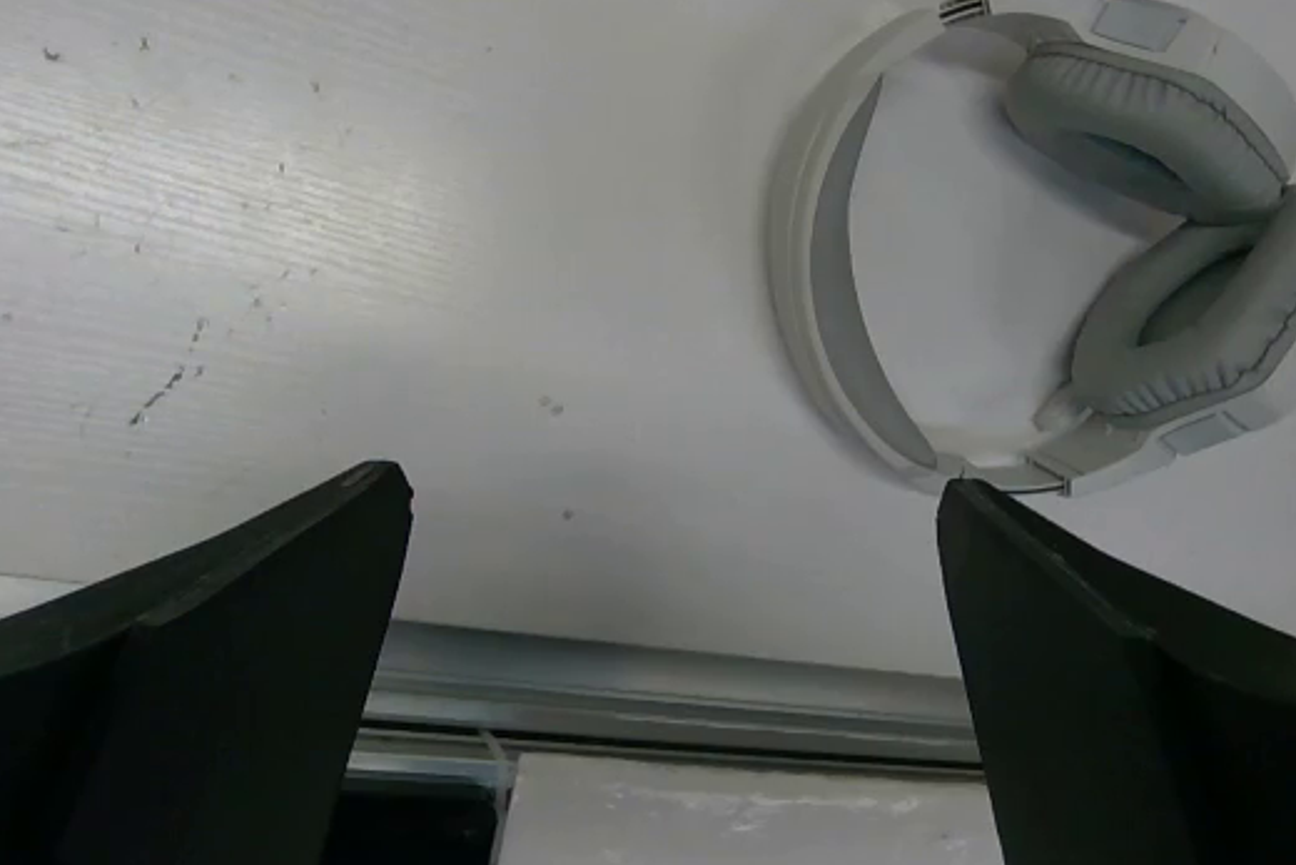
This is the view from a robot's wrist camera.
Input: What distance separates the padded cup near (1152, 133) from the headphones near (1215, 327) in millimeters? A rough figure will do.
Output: Best guess: 72mm.
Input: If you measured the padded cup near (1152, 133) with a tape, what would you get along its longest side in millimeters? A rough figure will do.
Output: I'd put the padded cup near (1152, 133) at 107mm.
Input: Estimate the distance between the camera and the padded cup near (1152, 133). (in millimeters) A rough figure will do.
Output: The padded cup near (1152, 133) sits about 341mm away.
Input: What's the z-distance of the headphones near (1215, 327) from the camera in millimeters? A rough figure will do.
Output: I'd estimate 346mm.
